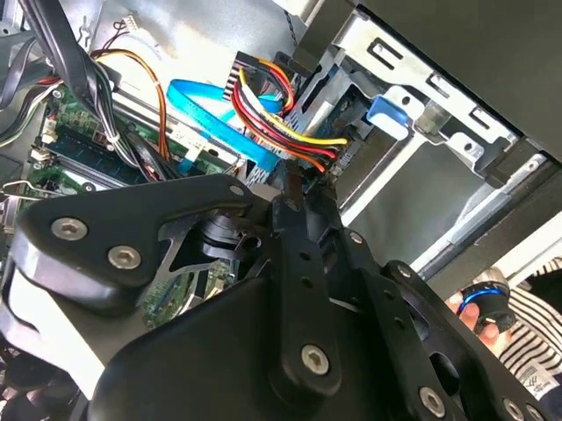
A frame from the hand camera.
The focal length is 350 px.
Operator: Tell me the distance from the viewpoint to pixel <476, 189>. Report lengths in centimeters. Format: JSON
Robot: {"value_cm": 17.8}
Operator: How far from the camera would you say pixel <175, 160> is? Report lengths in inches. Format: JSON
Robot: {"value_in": 10.4}
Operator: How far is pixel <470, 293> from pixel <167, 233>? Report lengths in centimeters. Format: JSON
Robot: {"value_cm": 41.0}
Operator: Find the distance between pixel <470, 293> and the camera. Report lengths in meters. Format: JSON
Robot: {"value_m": 0.401}
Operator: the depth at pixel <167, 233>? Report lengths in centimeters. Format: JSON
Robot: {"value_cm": 9.0}
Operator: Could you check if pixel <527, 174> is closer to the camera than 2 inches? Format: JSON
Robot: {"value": false}
